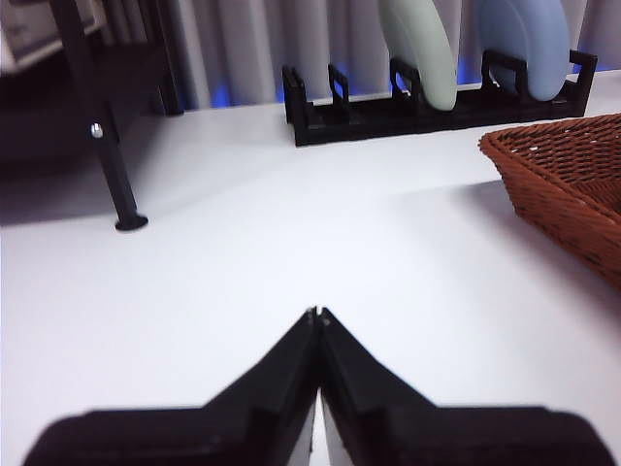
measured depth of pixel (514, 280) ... 31.7 cm
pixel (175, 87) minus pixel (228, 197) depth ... 26.1 cm
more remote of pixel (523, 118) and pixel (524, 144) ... pixel (523, 118)
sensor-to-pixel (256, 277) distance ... 33.3 cm
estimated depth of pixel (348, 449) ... 8.1 cm
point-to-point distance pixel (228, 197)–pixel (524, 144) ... 28.2 cm
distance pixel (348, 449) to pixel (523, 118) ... 61.2 cm
